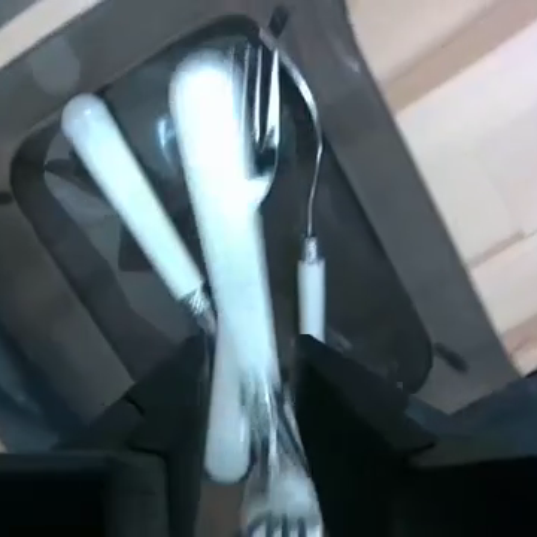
1. Along the approach vector, what's the offset from the TCP to the white handle at (88, 124)? Answer in a sentence.
The forward distance from the fingertips along the gripper's axis to the white handle at (88, 124) is 9 centimetres.
2. In image terms, is the white handle at (88, 124) left of the end effector? (yes/no)
Yes.
3. Up or down, in the image from the gripper's camera, to point the fingers at the white handle at (88, 124)? Answer in a sentence.
In the wrist camera frame, the gripper points at the white handle at (88, 124) by going up.
